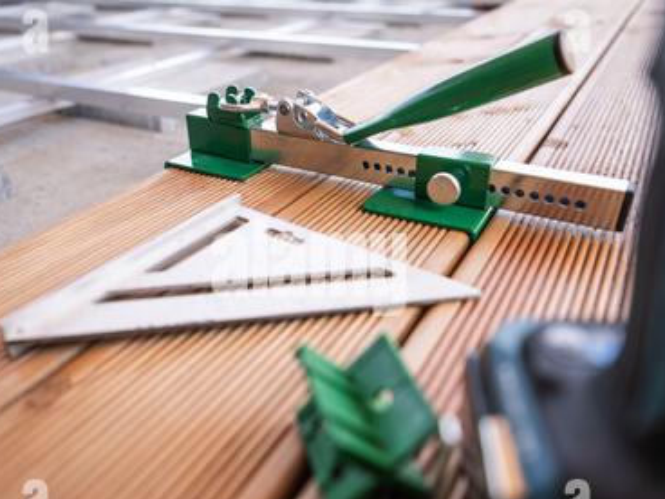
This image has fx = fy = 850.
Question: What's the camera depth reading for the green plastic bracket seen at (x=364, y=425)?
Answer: Approx. 14.2 inches.

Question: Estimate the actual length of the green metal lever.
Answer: Approx. 5.6 inches.

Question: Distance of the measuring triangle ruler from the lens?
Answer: Approx. 18.8 inches.

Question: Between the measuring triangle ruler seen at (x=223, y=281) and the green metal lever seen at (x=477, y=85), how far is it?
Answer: Approx. 7.6 inches.

